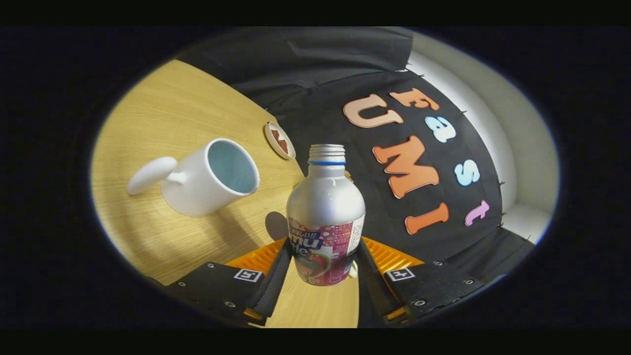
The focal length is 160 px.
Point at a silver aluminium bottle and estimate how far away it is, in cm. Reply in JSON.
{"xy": [325, 207], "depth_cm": 10.6}
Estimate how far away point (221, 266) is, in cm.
7.0
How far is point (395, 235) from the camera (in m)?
0.722
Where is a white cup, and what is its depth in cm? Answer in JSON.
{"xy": [209, 178], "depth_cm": 11.2}
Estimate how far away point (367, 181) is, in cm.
78.8
